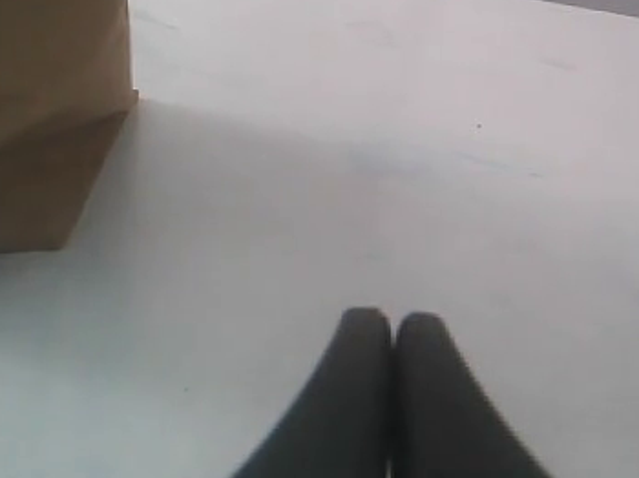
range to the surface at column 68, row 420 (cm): 33.9
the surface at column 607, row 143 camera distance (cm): 52.6
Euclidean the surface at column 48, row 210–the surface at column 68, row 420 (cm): 10.9
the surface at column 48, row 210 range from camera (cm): 41.0
